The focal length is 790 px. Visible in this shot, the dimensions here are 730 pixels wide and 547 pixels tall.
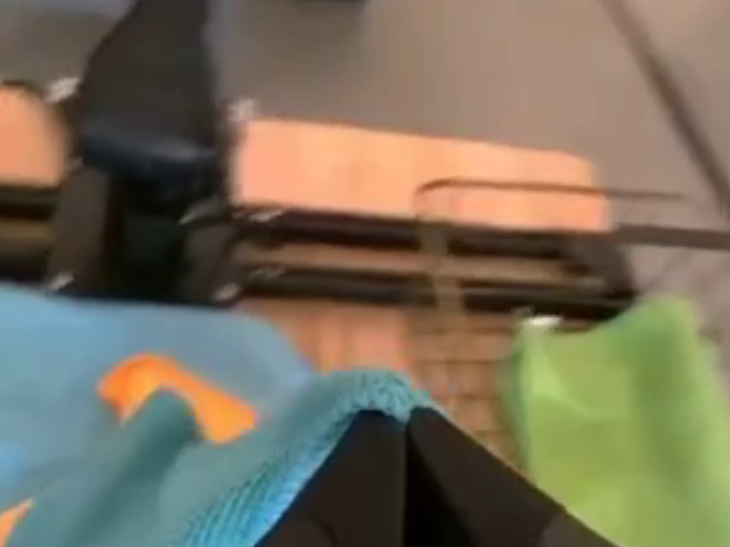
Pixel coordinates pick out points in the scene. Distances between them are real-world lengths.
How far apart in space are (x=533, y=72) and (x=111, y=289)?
194.7 cm

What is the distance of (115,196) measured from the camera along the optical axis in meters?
0.487

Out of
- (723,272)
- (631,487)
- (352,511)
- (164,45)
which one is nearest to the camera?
(352,511)

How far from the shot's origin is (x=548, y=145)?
2.058 meters

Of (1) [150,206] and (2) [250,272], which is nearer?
(1) [150,206]

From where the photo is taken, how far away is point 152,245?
0.501 meters

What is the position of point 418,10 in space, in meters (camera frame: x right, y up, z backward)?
(0.149, 0.749, -2.310)

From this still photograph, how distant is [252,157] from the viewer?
64.6 centimetres

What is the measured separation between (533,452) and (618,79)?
2.046 metres

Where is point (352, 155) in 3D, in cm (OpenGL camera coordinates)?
(-1.2, 10.0, -68.0)

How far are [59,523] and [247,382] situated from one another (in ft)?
0.498

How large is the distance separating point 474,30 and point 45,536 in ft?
7.099

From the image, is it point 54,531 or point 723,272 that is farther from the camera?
point 723,272

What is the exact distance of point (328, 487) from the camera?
0.258ft

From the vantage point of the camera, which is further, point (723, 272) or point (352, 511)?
point (723, 272)

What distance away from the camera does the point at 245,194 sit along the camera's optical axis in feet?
2.018

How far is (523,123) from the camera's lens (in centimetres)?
208.7

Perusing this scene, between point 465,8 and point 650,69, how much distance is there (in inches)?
23.09

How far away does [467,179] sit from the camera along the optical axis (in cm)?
69.3

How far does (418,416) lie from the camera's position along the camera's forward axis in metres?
0.102

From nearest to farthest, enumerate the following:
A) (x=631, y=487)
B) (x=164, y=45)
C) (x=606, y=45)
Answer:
(x=164, y=45) → (x=631, y=487) → (x=606, y=45)

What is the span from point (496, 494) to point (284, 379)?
0.428 m

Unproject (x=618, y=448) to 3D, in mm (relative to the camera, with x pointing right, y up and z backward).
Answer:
(164, -114, -513)
